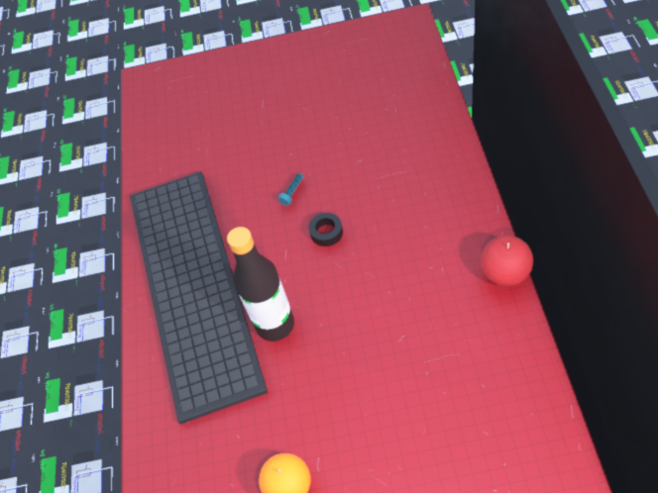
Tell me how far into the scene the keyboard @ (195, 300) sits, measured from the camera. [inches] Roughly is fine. Approx. 46 inches
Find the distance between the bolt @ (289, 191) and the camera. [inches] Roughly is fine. Approx. 49 inches
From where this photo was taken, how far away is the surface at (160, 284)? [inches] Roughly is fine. Approx. 46 inches
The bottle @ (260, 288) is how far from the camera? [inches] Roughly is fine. Approx. 39 inches
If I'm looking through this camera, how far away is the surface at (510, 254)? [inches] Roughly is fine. Approx. 42 inches
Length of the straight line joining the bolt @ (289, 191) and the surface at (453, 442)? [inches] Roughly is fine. Approx. 19 inches
